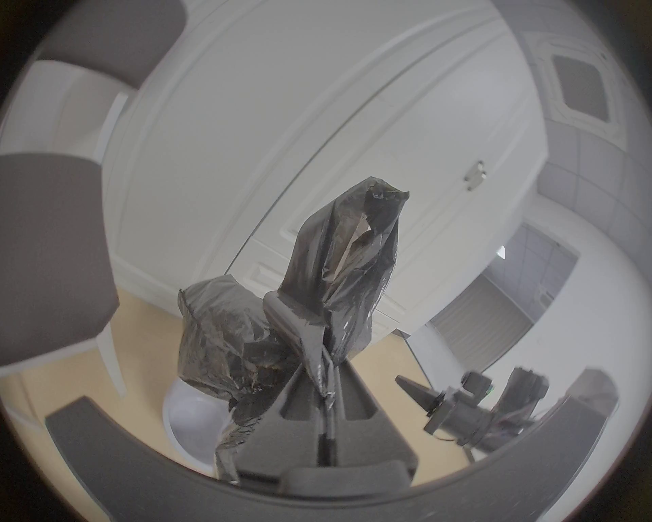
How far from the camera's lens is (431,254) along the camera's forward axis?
1.940ft

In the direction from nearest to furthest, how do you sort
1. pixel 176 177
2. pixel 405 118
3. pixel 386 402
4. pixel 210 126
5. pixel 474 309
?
pixel 210 126 → pixel 176 177 → pixel 405 118 → pixel 386 402 → pixel 474 309

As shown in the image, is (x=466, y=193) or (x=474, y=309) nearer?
(x=466, y=193)

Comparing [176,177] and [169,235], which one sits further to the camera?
[169,235]

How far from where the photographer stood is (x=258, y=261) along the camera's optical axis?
44.9cm

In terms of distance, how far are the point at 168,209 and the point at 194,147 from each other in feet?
0.508

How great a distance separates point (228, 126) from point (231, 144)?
0.123 feet

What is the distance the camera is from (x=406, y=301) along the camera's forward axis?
72.1cm

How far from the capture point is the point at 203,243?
384 millimetres

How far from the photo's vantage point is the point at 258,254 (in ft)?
1.438

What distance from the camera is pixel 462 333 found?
4.025 meters

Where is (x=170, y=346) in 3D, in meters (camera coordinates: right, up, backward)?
(-0.494, -0.270, -0.416)

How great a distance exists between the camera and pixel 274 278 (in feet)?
1.613

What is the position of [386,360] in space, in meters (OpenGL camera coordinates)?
(0.545, -0.874, -1.392)

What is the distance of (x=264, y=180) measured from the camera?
0.343 metres

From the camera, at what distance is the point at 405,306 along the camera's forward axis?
745mm

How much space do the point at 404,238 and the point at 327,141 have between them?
35.7cm

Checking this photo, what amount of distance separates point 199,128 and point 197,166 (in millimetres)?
78

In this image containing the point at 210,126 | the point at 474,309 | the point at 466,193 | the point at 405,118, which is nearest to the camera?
the point at 210,126

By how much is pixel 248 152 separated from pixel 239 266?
28.2 centimetres

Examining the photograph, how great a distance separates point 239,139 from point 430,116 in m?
0.450

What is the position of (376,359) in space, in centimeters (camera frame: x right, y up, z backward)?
(42.1, -79.3, -129.6)
